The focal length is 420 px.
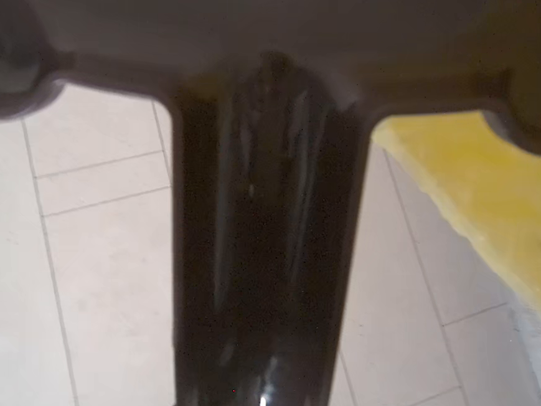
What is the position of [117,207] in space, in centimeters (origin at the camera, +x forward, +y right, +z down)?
(41.3, -15.7, 0.4)

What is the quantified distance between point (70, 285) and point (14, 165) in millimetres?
125

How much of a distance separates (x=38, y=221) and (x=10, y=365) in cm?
12.4

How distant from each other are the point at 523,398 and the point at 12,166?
0.587 meters

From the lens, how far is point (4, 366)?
363mm

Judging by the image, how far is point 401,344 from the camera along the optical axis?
1.524 feet

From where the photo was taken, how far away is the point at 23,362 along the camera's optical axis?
36.8 cm

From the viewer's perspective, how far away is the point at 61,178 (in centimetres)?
40.3

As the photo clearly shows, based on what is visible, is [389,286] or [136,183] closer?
[136,183]

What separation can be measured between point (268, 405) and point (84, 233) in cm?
37.9

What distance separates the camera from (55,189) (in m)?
0.399

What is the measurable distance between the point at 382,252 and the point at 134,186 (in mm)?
279

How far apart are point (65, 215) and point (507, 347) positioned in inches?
19.49

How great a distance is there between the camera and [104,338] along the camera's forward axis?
390mm

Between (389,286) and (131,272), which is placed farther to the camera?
(389,286)

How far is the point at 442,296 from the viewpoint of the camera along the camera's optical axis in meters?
0.486

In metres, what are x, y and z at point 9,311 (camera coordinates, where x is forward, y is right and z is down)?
(0.371, -0.244, 0.093)

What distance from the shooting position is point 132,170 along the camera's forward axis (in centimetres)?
42.3

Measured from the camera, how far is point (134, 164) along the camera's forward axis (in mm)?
424

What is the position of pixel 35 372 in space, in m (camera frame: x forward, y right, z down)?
(0.369, -0.217, 0.144)
